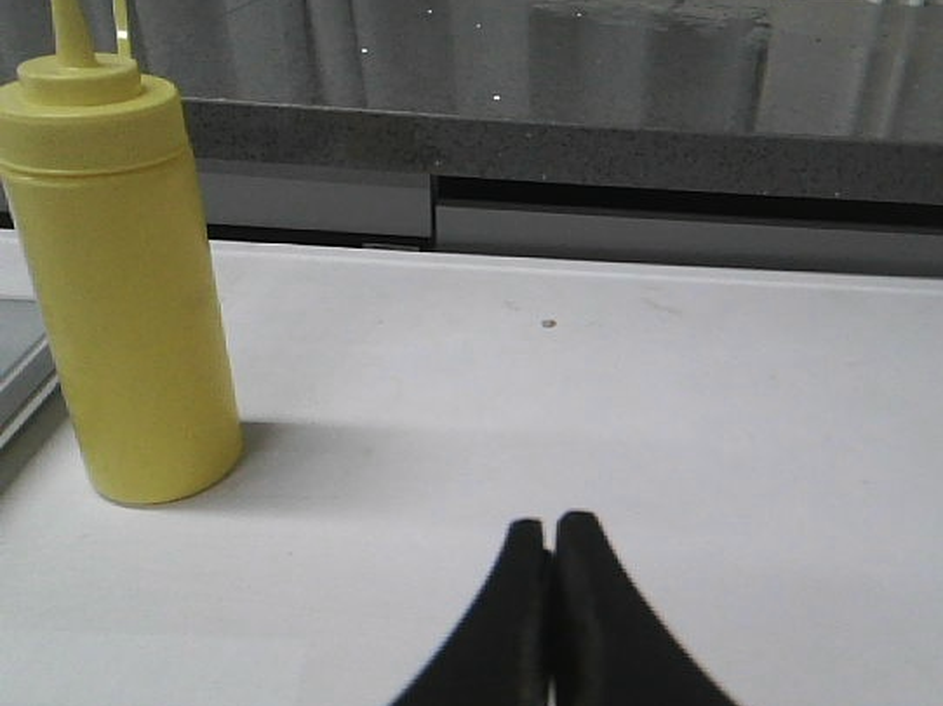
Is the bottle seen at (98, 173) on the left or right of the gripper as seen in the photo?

left

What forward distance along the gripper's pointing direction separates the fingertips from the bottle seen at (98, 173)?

Looks like 189mm.

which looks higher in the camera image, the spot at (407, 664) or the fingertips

The fingertips are higher in the camera image.

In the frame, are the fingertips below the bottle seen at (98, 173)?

Yes.

